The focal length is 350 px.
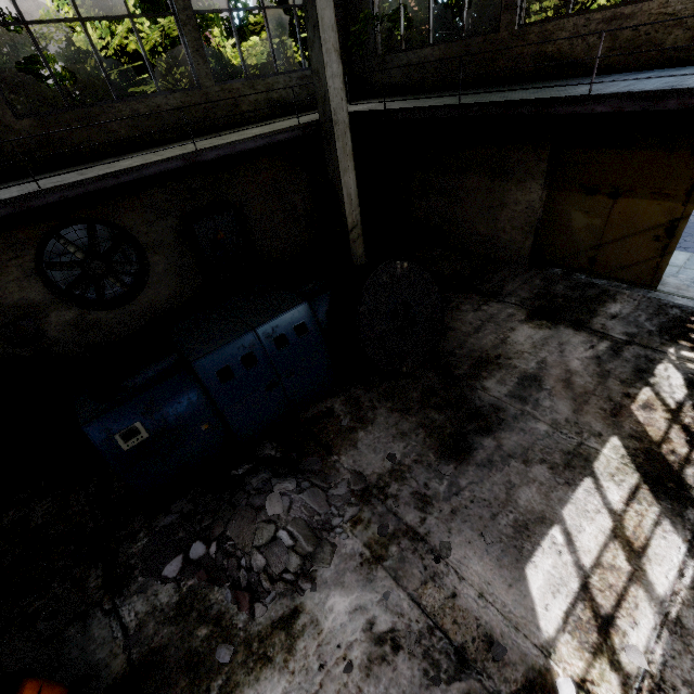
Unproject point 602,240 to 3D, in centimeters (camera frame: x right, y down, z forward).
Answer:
(594, -248, 807)

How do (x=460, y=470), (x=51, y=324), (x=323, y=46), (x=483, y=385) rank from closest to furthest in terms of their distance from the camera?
(x=460, y=470) → (x=483, y=385) → (x=323, y=46) → (x=51, y=324)

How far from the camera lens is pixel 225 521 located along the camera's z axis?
4.67 m

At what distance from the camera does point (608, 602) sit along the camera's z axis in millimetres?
3699

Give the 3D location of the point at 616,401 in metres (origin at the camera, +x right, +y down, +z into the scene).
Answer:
(4.38, 0.89, 5.64)

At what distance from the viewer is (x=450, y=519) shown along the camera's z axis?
4.58 metres

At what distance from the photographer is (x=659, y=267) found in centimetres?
752

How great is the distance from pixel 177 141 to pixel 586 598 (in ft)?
36.4

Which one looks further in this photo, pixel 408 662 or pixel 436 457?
pixel 436 457

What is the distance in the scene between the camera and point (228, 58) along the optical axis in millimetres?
11781

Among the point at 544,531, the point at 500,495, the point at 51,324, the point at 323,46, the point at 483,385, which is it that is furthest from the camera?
the point at 51,324

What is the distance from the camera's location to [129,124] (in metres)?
7.62

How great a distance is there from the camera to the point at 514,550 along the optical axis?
13.8 ft

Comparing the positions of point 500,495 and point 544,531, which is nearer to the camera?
point 544,531

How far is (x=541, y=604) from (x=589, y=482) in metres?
1.79

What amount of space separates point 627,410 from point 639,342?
193cm

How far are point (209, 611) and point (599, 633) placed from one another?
4.26 metres

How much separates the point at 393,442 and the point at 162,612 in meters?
3.72

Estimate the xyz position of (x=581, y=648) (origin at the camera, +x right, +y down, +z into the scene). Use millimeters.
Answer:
(2335, 3004, 3451)

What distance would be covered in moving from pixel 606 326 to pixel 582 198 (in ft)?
10.2

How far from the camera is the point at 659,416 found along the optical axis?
5316 millimetres

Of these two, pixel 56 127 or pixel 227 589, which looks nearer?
pixel 227 589

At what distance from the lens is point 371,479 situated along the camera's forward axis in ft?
17.0
